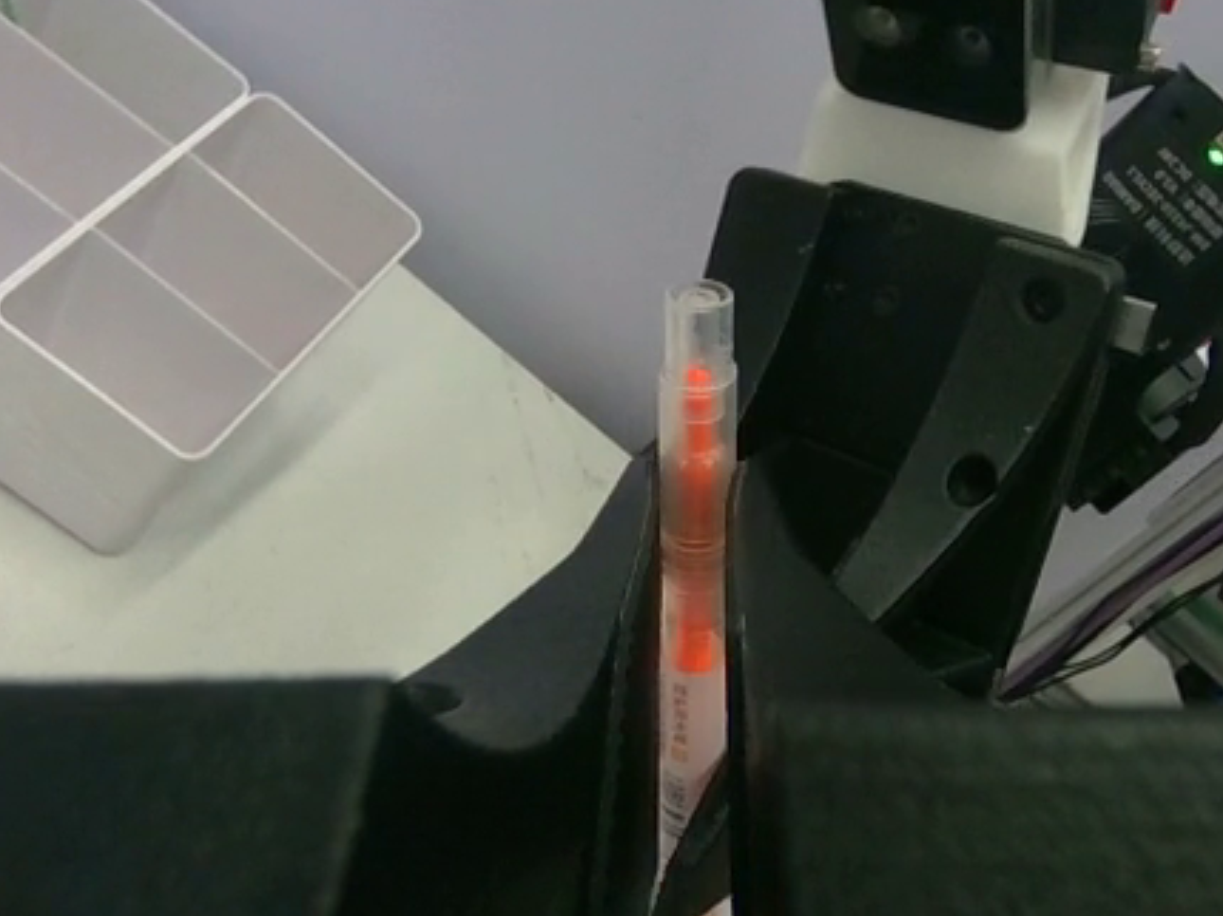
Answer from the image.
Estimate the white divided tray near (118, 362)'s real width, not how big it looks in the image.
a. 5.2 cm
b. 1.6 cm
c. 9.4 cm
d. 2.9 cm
c.
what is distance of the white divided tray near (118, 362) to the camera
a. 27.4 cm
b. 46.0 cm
b.
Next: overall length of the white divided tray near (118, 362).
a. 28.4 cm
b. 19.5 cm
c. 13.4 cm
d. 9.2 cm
b.
